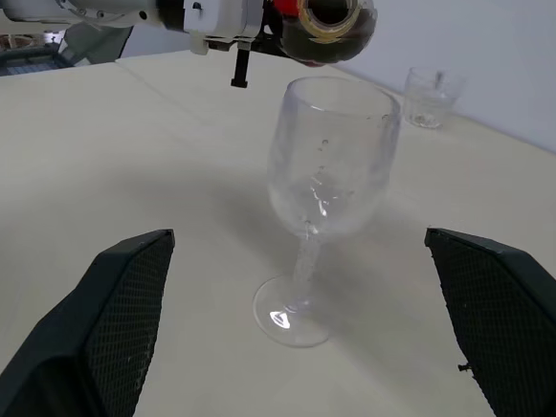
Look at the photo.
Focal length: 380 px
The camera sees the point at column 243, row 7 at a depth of 19.7 cm.
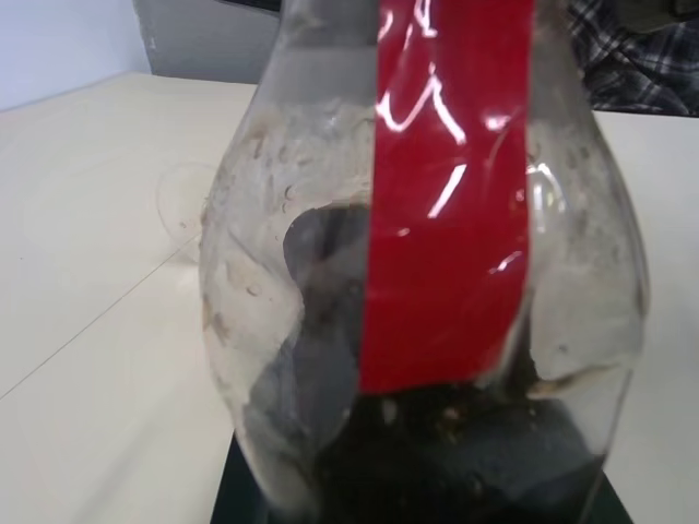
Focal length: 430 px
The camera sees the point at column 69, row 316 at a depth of 22.3 cm.
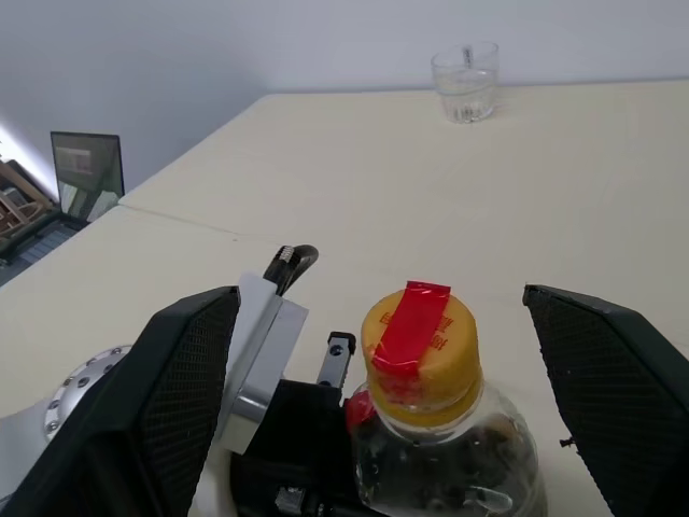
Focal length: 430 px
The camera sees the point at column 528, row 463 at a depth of 13.0 cm.
